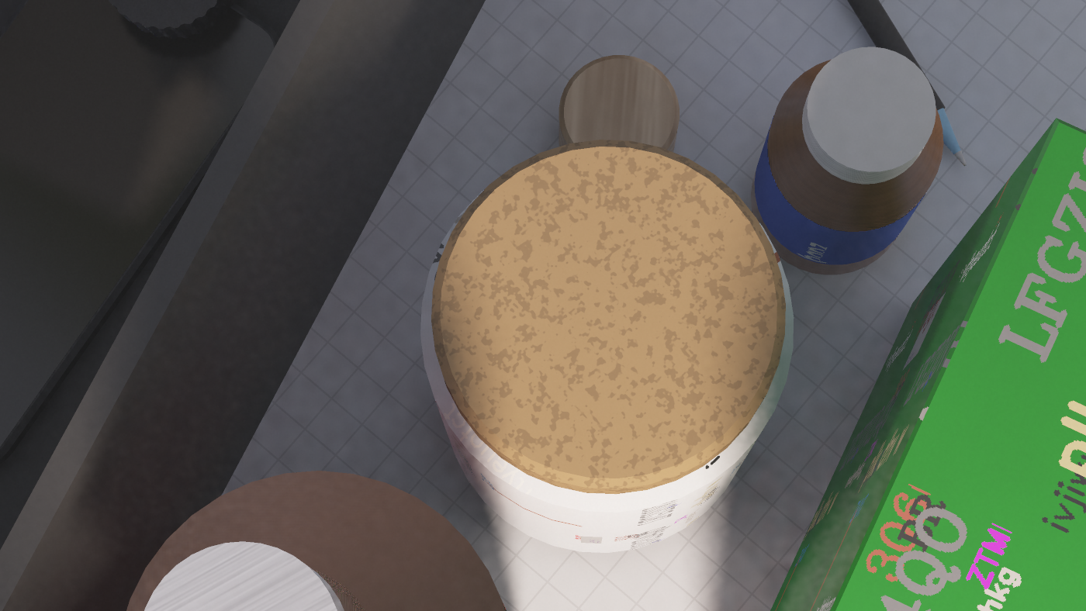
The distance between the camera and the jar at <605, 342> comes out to 54.7 centimeters.
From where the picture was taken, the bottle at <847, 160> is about 59.7 centimeters away.
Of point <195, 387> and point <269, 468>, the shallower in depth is point <195, 387>.
